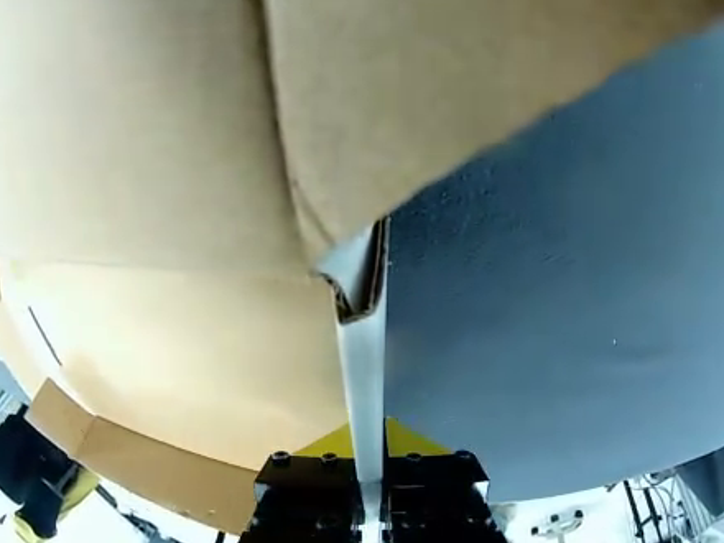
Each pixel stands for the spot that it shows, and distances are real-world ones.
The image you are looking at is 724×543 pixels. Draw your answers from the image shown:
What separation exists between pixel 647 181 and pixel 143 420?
0.262 meters

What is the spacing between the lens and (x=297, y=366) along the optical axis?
0.105 meters

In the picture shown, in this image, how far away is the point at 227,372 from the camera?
4.41 inches

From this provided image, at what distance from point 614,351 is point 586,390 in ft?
0.095

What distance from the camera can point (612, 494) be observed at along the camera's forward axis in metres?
1.466

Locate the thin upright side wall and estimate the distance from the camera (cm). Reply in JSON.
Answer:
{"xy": [364, 333], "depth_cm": 5.4}

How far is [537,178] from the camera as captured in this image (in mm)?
113

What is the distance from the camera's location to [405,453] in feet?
0.267

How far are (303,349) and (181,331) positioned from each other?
4.5 cm

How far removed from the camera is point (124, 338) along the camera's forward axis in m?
0.115

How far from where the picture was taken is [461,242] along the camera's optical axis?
0.421ft

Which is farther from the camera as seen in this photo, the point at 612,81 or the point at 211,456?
the point at 211,456

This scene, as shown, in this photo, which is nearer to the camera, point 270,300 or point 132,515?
point 270,300

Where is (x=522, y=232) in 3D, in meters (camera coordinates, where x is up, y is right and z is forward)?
(0.016, 0.061, 0.123)

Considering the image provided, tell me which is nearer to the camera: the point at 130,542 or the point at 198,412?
the point at 198,412

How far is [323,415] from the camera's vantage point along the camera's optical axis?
0.377 ft

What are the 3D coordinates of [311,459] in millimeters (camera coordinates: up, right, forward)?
(-46, -13, 77)

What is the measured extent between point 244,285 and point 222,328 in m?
0.019
